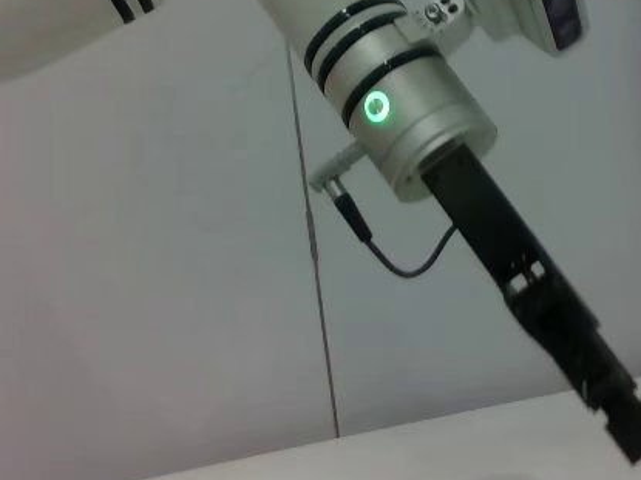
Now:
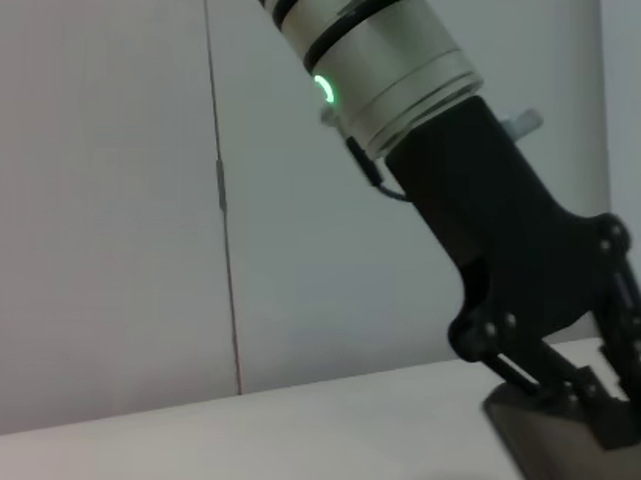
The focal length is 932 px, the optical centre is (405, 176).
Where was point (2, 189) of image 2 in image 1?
[110, 249]
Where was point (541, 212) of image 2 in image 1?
moved
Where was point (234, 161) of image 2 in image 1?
[322, 212]
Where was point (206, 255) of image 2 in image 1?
[300, 304]
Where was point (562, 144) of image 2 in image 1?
[639, 180]
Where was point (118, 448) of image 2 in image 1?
out of view
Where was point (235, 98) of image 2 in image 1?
[322, 152]
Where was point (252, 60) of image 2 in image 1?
[336, 116]
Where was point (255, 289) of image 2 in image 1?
[348, 335]
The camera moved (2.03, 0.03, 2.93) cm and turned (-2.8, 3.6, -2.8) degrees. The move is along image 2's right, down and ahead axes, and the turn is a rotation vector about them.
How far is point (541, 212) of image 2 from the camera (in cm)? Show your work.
In image 1: it moved, so can't triangulate
Depth ≈ 34.8 cm
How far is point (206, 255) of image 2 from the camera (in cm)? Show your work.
In image 1: (300, 304)
Lens distortion: small
Without the rotation = (300, 304) rotated by (2.8, -3.6, 2.8) degrees = (236, 252)
Parallax in x = 236 − 206 = 30 px
Pixels from centre = 236 − 405 = -169 px
Depth = (focal length × move right − pixels from centre × move ahead) / parallax = (932 × 2.03 − (-169) × 2.93) / 30 = (1891.96 − (-495.17)) / 30 = 2387.13 / 30 = 79.6 cm
